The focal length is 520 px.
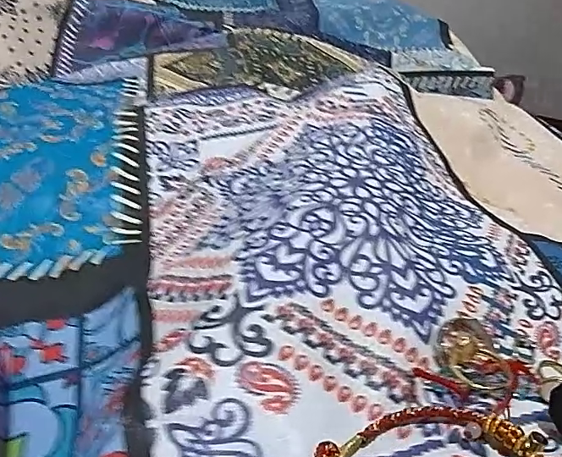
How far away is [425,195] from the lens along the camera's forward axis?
231 millimetres

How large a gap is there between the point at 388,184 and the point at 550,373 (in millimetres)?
101

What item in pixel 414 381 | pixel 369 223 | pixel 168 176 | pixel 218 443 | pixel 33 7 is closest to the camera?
pixel 218 443

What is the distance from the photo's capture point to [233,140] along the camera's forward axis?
294mm

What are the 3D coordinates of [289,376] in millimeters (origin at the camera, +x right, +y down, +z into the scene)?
(2, 41, 142)

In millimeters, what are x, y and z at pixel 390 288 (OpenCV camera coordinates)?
(36, 19, 170)

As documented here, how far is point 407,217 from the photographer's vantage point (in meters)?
0.204

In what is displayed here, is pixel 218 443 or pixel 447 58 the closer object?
pixel 218 443

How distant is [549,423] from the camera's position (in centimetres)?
13.6

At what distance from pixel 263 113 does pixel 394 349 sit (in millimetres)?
196

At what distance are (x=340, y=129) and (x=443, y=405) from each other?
0.151 metres

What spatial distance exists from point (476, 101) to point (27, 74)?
1.405 feet

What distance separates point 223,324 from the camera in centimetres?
15.2

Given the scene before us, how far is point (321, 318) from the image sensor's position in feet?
0.518

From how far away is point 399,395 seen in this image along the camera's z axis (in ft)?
0.467

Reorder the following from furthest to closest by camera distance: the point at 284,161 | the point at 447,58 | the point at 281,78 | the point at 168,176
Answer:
the point at 447,58 → the point at 281,78 → the point at 168,176 → the point at 284,161

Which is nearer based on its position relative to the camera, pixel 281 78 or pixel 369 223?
pixel 369 223

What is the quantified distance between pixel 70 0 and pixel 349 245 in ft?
1.818

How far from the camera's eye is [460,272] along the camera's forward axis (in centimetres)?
18.5

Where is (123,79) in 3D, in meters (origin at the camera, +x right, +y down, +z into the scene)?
(-0.135, -0.132, 0.422)

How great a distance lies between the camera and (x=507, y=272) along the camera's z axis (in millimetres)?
193

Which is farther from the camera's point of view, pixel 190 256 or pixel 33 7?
pixel 33 7

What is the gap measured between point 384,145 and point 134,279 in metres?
0.129
